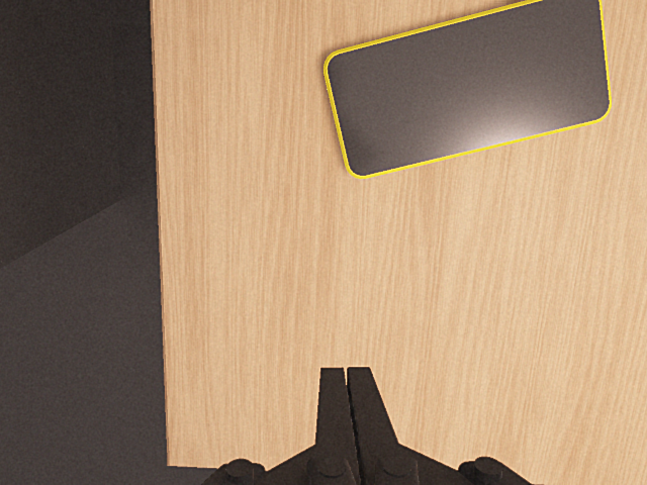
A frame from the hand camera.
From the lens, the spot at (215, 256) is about 33 centimetres away.
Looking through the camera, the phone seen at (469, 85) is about 29 centimetres away.
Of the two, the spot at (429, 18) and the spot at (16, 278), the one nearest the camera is the spot at (429, 18).
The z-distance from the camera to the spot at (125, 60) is 113 centimetres.
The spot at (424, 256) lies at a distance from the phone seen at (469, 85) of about 10 centimetres.
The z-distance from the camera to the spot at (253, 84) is 30 centimetres.
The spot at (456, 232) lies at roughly 32 centimetres from the camera.
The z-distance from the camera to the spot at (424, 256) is 33 centimetres.
